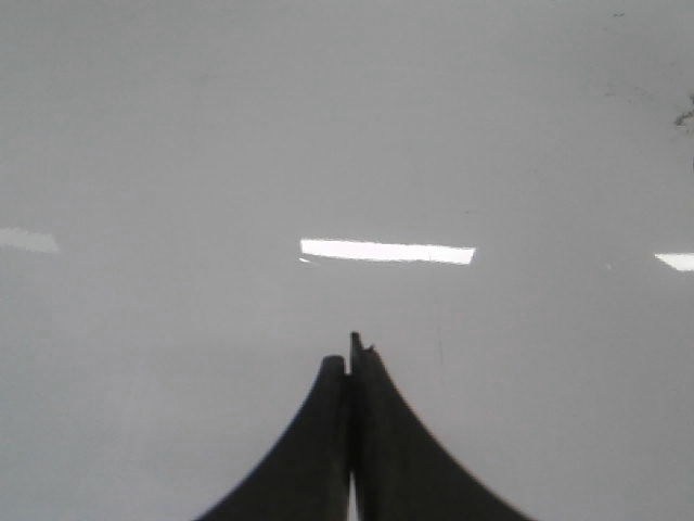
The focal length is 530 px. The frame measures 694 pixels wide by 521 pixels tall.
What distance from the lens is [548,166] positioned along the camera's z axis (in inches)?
14.88

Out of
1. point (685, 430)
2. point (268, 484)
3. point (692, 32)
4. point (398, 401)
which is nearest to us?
point (268, 484)

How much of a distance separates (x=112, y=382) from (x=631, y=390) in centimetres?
34.4

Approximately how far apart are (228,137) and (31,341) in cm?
19.1

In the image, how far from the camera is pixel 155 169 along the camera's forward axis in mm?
377

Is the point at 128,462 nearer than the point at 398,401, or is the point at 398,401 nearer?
the point at 398,401

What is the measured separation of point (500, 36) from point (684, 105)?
0.141m

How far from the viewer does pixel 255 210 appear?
14.66 inches

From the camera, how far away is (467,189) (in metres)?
0.375

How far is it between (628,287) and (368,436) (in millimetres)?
337

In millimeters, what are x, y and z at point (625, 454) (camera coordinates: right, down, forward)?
(183, 134, 350)

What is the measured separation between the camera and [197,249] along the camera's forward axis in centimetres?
36.8

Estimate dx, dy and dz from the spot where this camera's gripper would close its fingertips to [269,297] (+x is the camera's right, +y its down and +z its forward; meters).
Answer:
(-0.054, 0.002, 0.247)

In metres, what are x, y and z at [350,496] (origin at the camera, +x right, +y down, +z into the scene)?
(0.001, 0.041, 0.088)

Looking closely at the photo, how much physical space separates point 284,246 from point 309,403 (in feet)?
0.926

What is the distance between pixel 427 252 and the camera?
36.8 cm

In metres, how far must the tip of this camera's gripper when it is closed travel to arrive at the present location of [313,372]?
0.248

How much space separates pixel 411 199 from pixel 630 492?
0.237m

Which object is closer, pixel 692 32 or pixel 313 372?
pixel 313 372

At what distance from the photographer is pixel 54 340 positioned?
0.361m

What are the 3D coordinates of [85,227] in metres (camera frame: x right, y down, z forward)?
(-0.178, -0.014, 0.370)

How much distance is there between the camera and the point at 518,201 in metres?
0.374

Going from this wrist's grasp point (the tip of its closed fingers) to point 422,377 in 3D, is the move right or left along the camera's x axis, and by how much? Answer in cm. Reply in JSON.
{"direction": "right", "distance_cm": 5.0}

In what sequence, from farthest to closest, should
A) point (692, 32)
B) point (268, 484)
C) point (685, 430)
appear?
point (692, 32), point (685, 430), point (268, 484)

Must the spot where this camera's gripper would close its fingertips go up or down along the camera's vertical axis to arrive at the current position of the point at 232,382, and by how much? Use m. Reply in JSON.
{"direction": "down", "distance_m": 0.058}

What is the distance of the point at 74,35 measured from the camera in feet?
1.287

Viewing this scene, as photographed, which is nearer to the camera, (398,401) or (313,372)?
(398,401)
